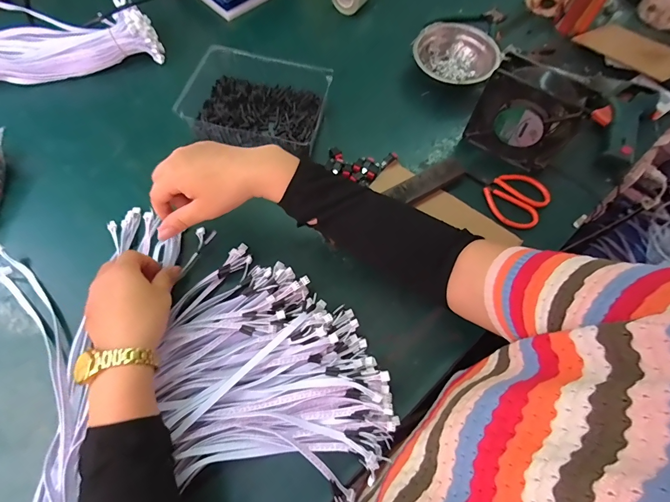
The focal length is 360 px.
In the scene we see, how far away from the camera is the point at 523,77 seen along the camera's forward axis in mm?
428

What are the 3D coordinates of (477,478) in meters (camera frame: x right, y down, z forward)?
(0.091, 0.146, 0.230)

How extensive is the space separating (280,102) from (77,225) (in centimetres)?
31.4

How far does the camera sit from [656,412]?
18.6cm

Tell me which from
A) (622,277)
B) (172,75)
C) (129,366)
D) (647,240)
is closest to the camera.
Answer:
(622,277)

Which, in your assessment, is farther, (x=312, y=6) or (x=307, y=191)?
(x=312, y=6)

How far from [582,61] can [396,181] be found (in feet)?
1.382

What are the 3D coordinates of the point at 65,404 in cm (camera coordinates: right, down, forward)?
(-25.9, 14.8, 34.5)

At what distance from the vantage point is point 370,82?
564 mm

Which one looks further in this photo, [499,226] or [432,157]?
[432,157]

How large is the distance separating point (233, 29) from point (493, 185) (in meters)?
0.504

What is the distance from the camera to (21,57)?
0.518 metres

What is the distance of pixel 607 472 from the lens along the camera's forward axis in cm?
18.1

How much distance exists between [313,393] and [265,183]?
0.693 feet

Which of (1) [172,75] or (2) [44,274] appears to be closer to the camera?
(2) [44,274]

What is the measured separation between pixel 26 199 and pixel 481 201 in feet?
1.945

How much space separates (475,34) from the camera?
0.577 meters

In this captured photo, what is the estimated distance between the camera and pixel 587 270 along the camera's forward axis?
258 mm

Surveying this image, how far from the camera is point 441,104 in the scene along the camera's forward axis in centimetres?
56.0

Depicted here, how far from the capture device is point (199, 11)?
25.25 inches

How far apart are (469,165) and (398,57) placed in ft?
0.697

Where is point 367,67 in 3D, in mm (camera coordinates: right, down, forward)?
(53, -302, 589)

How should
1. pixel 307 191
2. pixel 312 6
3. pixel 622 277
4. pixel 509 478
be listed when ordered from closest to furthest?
pixel 509 478
pixel 622 277
pixel 307 191
pixel 312 6
